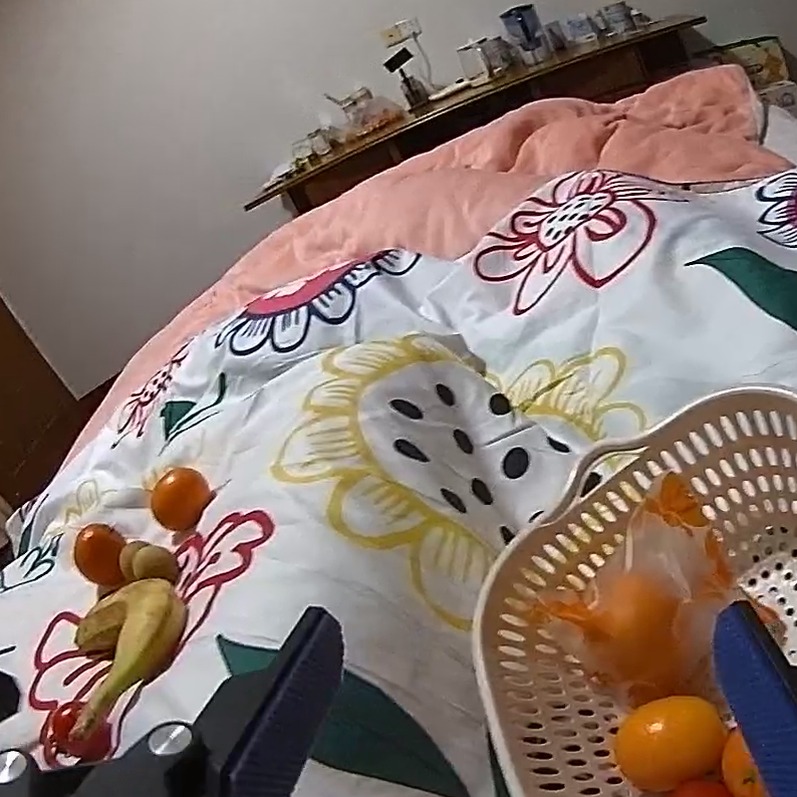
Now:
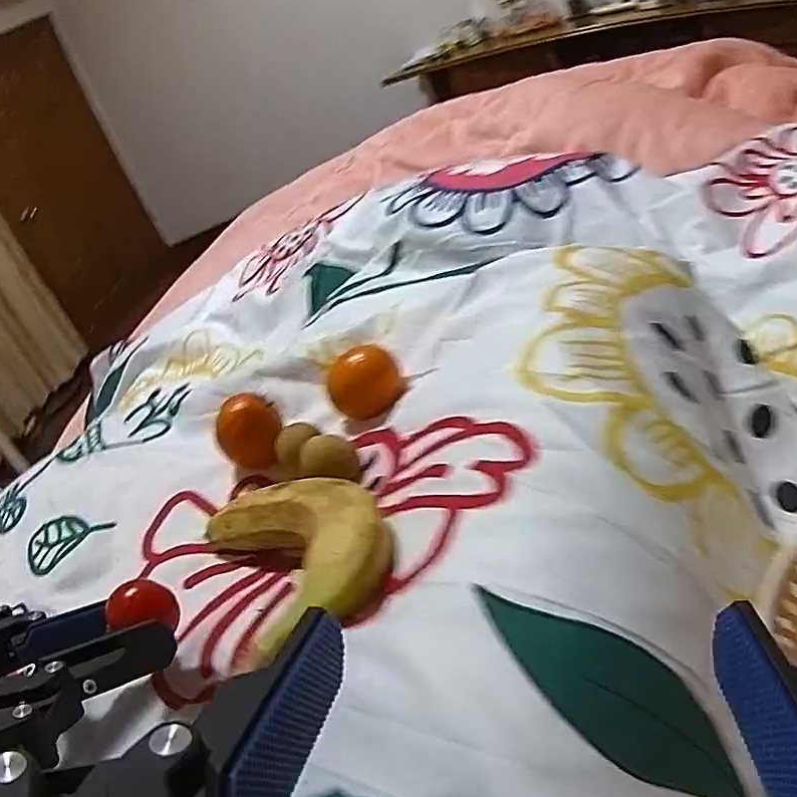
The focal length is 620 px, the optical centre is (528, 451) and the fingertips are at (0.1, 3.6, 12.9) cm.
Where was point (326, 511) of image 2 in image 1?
[133, 602]
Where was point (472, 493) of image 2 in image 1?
[229, 569]
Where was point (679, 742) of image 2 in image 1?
[377, 741]
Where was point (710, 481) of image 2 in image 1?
[433, 525]
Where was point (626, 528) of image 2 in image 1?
[333, 576]
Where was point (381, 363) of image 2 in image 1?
[190, 482]
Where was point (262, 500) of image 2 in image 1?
[103, 605]
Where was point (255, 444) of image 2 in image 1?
[104, 564]
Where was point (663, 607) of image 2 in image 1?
[367, 634]
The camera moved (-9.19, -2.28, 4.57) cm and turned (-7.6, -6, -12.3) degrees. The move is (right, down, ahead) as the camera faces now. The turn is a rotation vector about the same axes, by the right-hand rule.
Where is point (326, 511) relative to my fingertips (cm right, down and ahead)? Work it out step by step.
Match in image 1: (133, 602)
Lens distortion: too large to triangulate
Depth by eye ≈ 22.3 cm
Right of the camera ≈ -7.6 cm
Down from the camera ≈ 2.3 cm
From the fingertips = (right, down, depth) - fingertips = (-7.6, 2.3, 22.3) - (0.1, 3.6, 12.9) = (-7.7, -1.3, 9.4) cm
Between the fingers? no
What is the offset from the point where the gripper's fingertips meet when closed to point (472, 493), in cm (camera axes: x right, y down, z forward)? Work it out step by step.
Match in image 1: (229, 569)
Lens distortion: too large to triangulate
Depth by eye ≈ 22.4 cm
Right of the camera = (x - centre x) · depth / focal length = (472 - 528) · 22.4 / 620 = -2.0 cm
Down from the camera = (y - centre y) · depth / focal length = (493 - 451) · 22.4 / 620 = 1.5 cm
From the fingertips = (right, down, depth) - fingertips = (-2.0, 1.5, 22.4) - (0.1, 3.6, 12.9) = (-2.1, -2.1, 9.5) cm
Between the fingers? no
